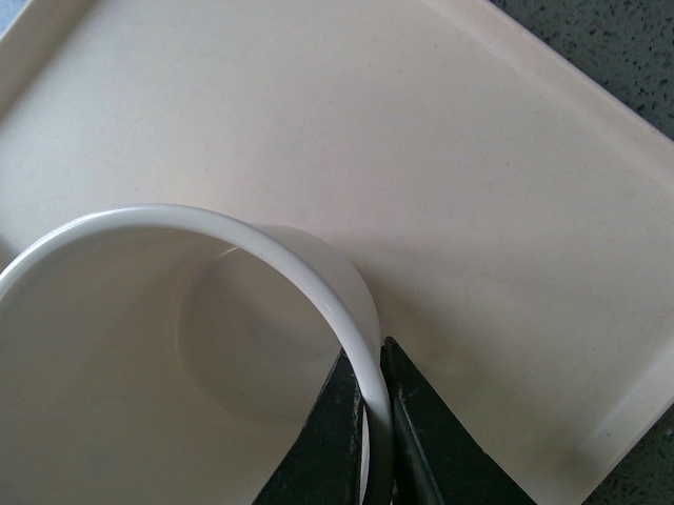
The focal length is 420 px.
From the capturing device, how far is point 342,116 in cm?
17.8

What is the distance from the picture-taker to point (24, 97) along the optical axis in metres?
0.189

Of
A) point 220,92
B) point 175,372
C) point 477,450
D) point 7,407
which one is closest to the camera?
point 477,450

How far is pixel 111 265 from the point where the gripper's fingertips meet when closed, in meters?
0.067

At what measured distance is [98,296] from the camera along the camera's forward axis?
4.36 inches

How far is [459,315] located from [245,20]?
0.157 metres

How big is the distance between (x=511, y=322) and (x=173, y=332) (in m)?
0.136

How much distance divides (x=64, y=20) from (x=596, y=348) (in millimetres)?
269

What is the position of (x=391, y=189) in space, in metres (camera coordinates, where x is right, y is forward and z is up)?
(0.023, 0.176, 0.028)

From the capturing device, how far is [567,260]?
16.9 cm

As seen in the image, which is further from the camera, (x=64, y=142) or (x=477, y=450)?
(x=64, y=142)

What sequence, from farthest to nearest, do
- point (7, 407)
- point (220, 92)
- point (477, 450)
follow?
1. point (220, 92)
2. point (7, 407)
3. point (477, 450)

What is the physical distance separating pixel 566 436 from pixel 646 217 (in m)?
0.094

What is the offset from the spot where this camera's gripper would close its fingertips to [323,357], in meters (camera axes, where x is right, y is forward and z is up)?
(-0.013, 0.069, -0.018)

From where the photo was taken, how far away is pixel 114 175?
0.185 m

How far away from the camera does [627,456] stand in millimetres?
166

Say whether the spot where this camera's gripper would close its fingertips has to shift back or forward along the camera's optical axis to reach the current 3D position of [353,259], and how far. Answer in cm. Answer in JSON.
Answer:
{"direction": "forward", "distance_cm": 7.5}

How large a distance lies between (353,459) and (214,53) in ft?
0.589

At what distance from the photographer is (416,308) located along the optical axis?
17.3 cm

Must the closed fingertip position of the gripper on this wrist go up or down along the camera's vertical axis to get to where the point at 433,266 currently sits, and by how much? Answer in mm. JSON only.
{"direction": "up", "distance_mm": 19}

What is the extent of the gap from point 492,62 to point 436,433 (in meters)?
0.161

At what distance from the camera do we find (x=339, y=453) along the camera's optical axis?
64mm

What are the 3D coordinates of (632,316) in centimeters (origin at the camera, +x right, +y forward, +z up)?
(11.8, 16.6, -2.4)

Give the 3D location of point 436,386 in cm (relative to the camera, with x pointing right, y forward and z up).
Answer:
(4.1, 17.1, -5.3)

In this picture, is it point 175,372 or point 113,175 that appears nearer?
point 175,372

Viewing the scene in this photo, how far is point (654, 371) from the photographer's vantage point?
163 millimetres

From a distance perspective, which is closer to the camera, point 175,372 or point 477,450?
point 477,450
